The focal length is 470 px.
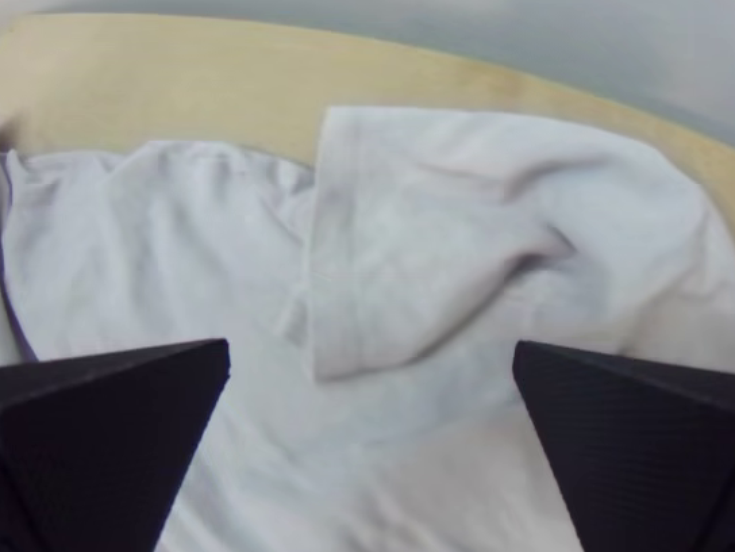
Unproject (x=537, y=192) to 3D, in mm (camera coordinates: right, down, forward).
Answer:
(78, -37, 201)

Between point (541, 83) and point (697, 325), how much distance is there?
154 mm

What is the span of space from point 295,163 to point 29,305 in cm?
19.2

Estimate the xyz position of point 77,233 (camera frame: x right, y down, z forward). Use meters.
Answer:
(-0.178, -0.022, 0.245)

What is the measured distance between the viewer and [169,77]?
0.278 m

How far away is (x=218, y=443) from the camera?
192 millimetres

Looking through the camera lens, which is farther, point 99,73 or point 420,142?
point 99,73

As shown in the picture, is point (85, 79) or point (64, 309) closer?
point (64, 309)

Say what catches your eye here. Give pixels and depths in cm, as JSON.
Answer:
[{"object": "sleeve", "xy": [416, 275], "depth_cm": 20.4}]

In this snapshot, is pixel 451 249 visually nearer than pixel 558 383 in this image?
No

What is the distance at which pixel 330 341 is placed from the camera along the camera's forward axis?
20.0cm

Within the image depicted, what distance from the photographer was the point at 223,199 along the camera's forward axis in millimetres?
234

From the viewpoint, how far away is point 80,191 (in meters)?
0.257

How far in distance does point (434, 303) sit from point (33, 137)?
13.13 inches

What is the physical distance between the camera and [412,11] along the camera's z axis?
263mm

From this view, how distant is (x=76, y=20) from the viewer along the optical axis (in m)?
0.346

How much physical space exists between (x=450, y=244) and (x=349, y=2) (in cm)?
18.9

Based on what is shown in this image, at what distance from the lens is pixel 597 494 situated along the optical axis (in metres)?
0.071
